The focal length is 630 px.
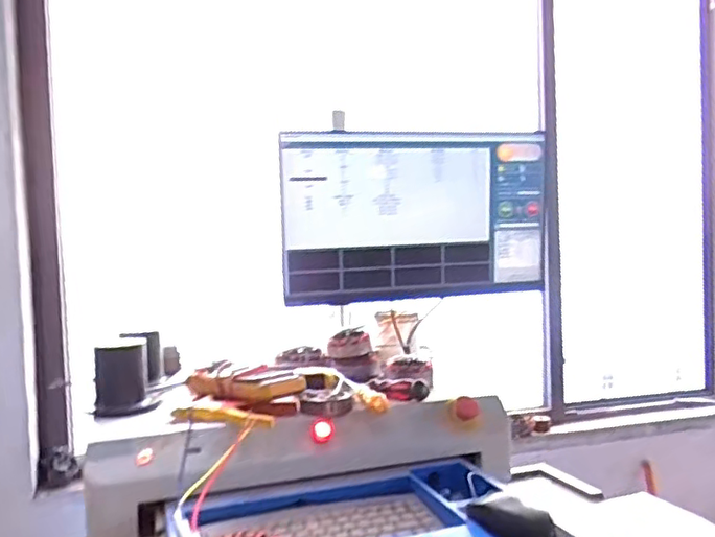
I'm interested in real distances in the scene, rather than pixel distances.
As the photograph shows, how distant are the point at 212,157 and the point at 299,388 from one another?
96.1 centimetres

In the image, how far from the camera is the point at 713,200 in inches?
72.84

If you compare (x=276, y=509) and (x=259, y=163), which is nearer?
(x=276, y=509)

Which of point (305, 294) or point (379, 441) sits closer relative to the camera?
point (379, 441)

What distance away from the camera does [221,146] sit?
1723 mm

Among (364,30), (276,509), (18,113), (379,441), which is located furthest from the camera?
(364,30)

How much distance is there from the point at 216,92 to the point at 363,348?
3.356 feet

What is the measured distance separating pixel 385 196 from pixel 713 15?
1.545m

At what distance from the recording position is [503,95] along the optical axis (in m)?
1.906

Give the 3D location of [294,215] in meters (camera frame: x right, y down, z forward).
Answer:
(-0.102, -0.085, 1.028)

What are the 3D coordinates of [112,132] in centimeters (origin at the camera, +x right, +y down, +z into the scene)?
(-62.7, -34.9, 164.4)

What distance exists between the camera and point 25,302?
1476 millimetres

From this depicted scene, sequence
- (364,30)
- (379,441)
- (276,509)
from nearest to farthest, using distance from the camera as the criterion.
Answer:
1. (276,509)
2. (379,441)
3. (364,30)

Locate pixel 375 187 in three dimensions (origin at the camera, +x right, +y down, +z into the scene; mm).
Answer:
(31, -134, 1050)

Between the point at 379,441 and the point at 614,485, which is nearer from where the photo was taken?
the point at 379,441

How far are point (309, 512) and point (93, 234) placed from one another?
3.547 feet

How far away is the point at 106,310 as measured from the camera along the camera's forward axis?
159.7cm

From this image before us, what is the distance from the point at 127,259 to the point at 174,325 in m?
0.206

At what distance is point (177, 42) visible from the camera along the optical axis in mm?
1743

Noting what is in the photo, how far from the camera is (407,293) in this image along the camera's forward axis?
110.6cm

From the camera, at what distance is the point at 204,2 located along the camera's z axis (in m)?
1.808

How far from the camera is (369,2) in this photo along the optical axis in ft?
6.433
